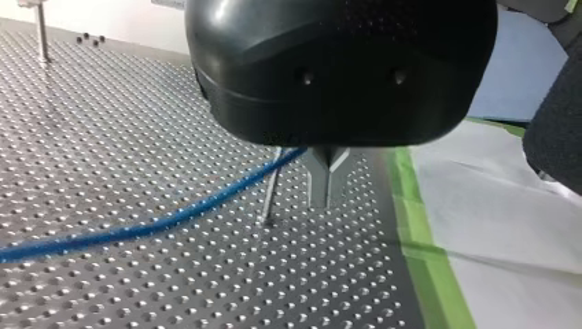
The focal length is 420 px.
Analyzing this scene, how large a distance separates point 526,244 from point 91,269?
1.592ft

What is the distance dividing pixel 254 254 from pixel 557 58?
1.02m

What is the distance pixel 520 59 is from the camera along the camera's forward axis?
99.6 centimetres

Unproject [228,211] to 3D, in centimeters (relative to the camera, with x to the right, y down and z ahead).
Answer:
(-7.2, 3.7, 44.7)

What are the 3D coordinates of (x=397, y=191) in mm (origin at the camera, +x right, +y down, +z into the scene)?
(134, 18, 552)

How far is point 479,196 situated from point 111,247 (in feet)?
1.57

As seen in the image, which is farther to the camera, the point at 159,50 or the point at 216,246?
the point at 159,50

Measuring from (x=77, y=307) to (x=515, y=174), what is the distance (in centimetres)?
64.7

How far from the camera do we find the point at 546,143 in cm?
75.6

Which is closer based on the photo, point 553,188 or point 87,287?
point 87,287

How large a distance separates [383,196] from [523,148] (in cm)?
42.7

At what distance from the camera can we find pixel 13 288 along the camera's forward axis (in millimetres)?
320

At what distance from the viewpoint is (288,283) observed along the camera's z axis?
38.2 cm

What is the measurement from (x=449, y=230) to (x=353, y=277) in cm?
16.8

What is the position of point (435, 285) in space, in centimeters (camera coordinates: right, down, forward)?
(14.0, 10.9, 41.9)

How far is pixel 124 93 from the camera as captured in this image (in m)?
0.62

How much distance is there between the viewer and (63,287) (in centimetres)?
33.0

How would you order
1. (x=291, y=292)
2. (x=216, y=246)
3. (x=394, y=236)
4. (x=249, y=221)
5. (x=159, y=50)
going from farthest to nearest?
(x=159, y=50)
(x=394, y=236)
(x=249, y=221)
(x=216, y=246)
(x=291, y=292)

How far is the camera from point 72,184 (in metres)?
0.43

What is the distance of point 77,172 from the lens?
1.481 ft

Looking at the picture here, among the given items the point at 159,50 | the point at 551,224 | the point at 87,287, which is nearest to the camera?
the point at 87,287

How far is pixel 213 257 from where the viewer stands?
389mm

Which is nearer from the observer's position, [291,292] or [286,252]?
[291,292]
